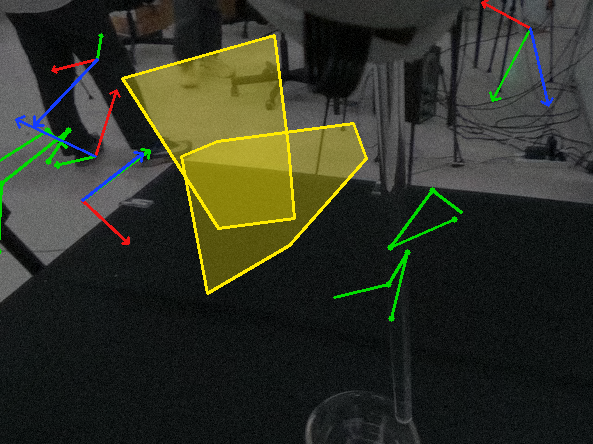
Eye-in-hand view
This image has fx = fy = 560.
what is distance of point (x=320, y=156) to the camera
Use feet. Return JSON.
{"value_ft": 9}
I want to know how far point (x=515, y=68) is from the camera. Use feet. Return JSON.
{"value_ft": 12}
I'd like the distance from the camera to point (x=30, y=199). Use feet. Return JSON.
{"value_ft": 8}
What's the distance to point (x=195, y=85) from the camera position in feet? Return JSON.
{"value_ft": 12}
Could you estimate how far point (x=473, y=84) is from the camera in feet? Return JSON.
{"value_ft": 11}
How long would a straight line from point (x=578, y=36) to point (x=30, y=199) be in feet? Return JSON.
{"value_ft": 10}
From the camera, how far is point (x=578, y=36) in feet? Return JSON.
{"value_ft": 10}
